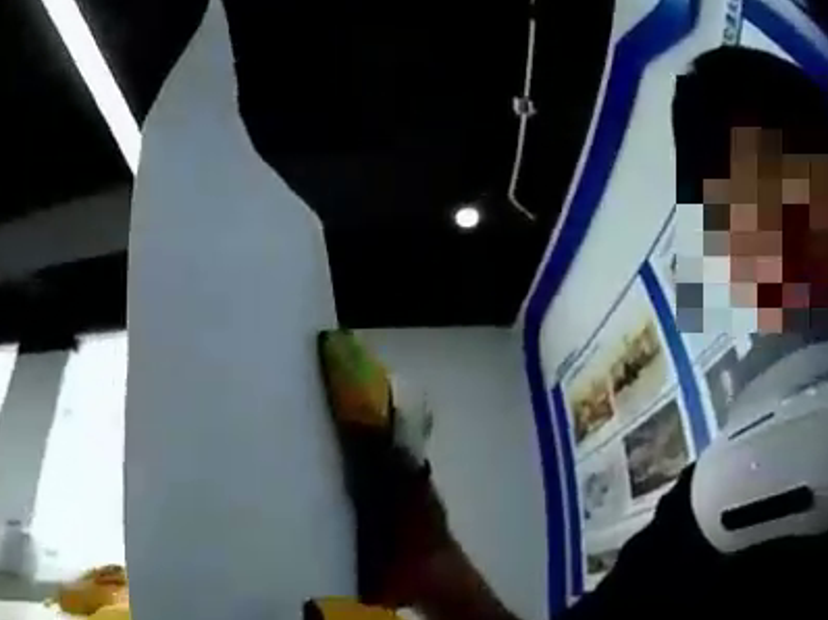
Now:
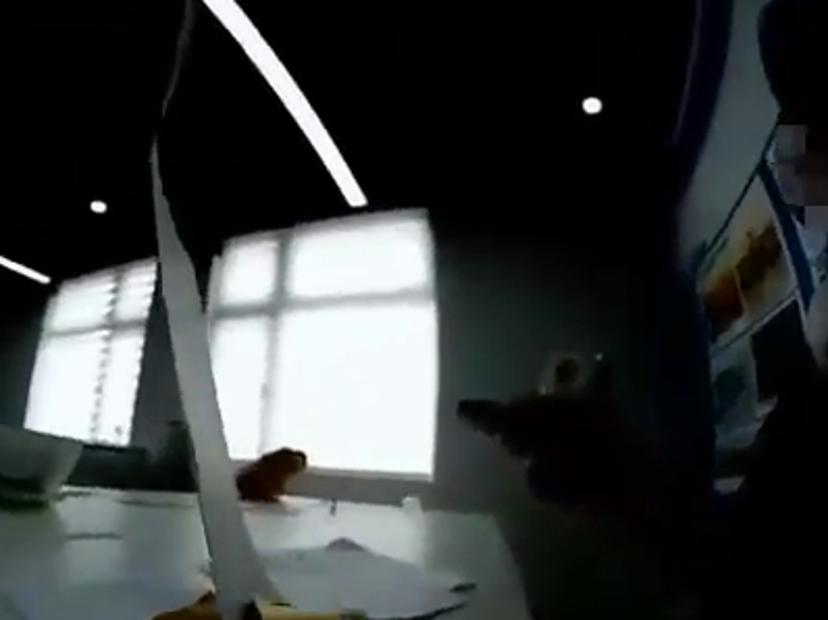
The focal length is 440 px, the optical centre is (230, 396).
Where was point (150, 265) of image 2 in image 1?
[9, 351]
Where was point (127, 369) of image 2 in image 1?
out of view
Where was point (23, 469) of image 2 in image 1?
out of view
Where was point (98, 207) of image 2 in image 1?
out of view
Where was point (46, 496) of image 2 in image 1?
out of view
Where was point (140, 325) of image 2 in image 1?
out of view
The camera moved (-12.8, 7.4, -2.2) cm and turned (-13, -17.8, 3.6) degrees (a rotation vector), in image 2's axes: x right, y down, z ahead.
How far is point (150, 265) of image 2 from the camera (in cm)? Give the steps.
In image 1: (9, 351)
Lens distortion: too large to triangulate
Depth by eye ≈ 390.4 cm
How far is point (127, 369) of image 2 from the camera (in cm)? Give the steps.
In image 1: out of view, so can't triangulate
Depth by eye ≈ 372.9 cm
